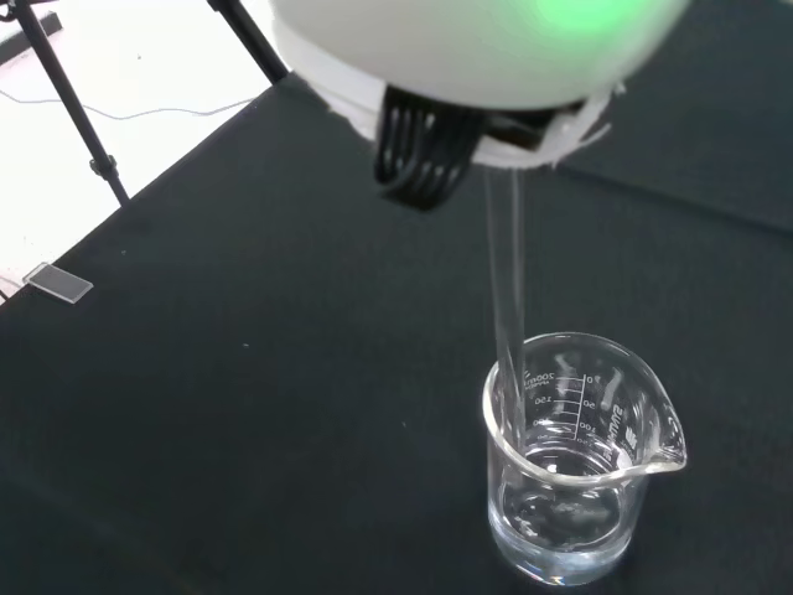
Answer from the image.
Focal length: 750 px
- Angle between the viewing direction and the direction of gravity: 43 degrees
